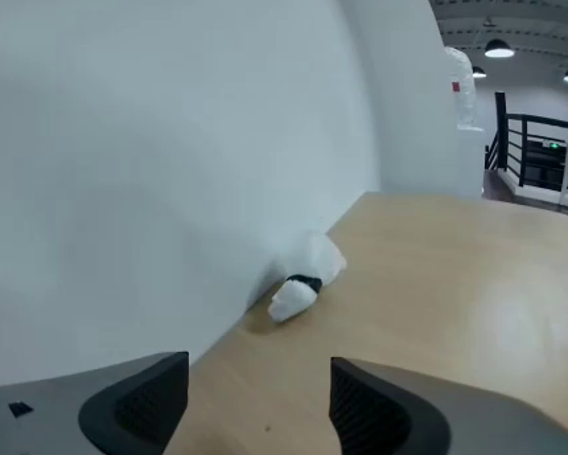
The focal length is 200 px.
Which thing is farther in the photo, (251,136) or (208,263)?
(251,136)

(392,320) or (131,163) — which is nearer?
(131,163)

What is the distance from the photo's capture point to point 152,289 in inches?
5.20

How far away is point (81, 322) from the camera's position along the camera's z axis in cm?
8.8

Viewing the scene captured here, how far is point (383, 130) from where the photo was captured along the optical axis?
563mm

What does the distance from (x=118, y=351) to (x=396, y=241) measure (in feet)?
1.18

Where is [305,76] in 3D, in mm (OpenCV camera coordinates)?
(36, -223, 264)

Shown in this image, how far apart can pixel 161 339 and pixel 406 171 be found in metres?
0.77

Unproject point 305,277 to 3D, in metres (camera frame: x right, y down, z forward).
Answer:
(0.023, 0.050, 0.197)

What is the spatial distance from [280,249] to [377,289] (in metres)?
0.12

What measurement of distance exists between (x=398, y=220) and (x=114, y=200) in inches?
15.45

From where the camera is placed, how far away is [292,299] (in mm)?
177

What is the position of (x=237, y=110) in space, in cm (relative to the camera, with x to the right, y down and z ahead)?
(-4.4, -11.8, 18.5)

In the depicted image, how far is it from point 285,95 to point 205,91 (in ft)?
0.38

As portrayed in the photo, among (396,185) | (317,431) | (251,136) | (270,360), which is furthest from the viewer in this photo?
(396,185)

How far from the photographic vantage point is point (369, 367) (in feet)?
0.21

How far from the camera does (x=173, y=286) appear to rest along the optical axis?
0.479 ft

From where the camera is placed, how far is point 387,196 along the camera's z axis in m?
0.44

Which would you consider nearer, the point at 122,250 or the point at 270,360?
the point at 122,250

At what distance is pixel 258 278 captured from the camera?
0.22m

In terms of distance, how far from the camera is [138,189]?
124 millimetres

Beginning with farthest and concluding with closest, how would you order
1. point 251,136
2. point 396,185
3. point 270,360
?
point 396,185 → point 251,136 → point 270,360

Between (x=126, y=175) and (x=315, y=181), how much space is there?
237 mm
